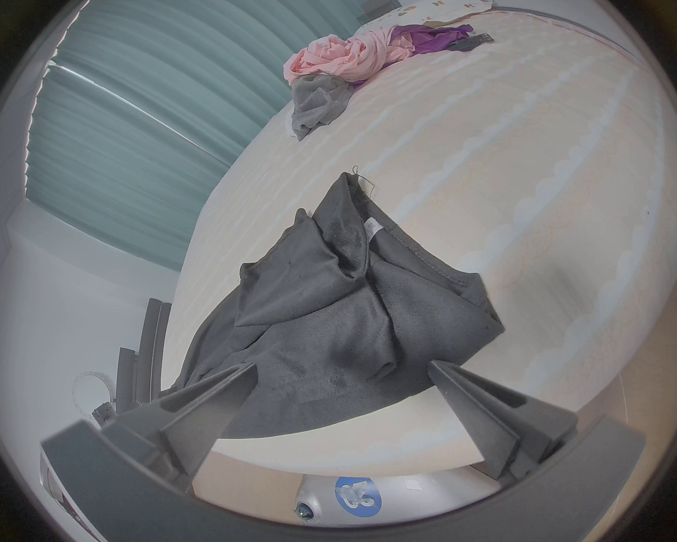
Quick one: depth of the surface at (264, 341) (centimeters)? 18 centimeters
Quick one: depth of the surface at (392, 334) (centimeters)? 11 centimeters
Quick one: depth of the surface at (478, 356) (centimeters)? 9 centimeters
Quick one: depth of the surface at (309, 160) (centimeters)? 30 centimeters
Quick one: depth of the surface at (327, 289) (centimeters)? 14 centimeters
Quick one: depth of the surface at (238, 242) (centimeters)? 36 centimeters
